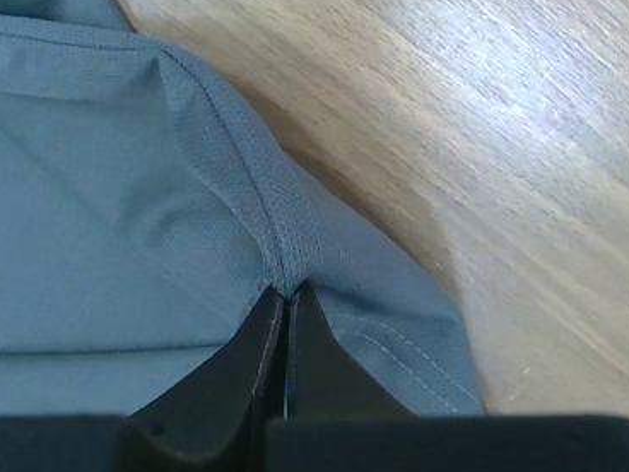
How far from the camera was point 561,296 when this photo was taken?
8.42 inches

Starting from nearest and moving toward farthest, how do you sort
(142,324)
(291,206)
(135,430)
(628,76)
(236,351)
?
(135,430) → (236,351) → (291,206) → (628,76) → (142,324)

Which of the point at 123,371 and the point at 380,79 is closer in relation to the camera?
the point at 380,79

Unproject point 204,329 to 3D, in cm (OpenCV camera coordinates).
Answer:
(-3.6, 3.0, 22.0)

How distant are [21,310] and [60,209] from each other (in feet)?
0.129

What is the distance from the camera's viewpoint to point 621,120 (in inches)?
7.70

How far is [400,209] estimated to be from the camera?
0.683 feet

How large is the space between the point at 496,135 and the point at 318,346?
0.382 ft

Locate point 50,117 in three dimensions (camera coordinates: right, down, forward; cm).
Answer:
(-7.7, -3.5, 19.4)

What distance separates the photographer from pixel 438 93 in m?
0.196

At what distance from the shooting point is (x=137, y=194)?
201mm

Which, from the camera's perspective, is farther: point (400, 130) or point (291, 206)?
point (400, 130)

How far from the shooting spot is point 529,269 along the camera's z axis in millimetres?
212

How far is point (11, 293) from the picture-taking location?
22.1 centimetres

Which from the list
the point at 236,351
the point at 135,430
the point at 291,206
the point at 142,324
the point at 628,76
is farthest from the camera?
the point at 142,324

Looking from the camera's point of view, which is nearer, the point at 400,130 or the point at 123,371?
the point at 400,130

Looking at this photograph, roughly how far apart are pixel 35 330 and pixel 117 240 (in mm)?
45

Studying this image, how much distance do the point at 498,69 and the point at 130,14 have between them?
109 mm

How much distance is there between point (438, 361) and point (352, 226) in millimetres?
59

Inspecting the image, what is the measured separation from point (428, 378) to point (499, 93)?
92 millimetres

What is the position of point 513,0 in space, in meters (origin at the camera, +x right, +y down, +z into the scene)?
(0.056, -0.067, 0.187)

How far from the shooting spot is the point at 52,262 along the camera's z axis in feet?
0.710

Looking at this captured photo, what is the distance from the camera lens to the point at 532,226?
0.207 meters
